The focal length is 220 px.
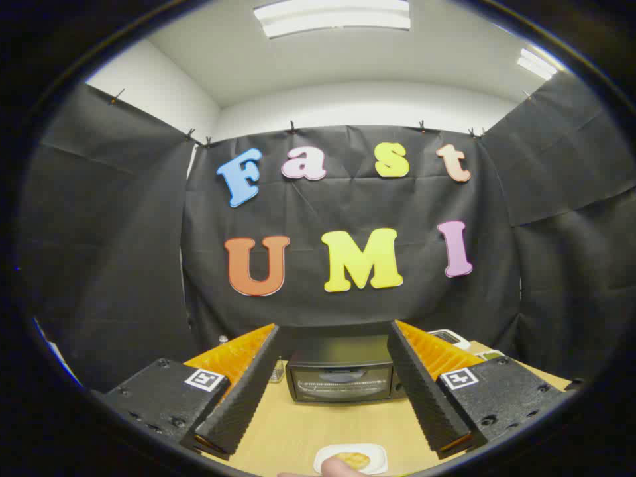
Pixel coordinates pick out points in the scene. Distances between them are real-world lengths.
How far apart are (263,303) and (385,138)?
123.2cm

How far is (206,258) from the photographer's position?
952mm

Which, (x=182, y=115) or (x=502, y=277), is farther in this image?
(x=182, y=115)

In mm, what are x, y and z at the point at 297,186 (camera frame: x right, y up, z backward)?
(-105, 302, -1069)

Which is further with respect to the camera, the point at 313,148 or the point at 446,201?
the point at 313,148

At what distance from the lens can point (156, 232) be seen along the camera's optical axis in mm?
824

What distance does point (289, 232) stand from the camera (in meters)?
0.995

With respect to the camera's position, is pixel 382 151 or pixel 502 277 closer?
pixel 502 277

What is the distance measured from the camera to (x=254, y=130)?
188.0cm

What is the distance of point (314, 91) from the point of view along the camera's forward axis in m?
1.936

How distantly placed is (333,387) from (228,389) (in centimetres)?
51.3

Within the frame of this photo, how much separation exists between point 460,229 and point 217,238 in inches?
47.19

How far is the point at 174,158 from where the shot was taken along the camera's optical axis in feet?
3.275

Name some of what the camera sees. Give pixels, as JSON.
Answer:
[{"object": "wooden counter", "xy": [329, 424]}]

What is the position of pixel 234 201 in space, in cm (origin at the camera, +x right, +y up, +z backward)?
(-44.0, 22.2, -106.4)

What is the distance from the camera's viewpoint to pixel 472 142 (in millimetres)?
1071

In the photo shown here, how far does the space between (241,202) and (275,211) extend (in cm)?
20.1

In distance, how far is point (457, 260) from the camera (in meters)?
0.857
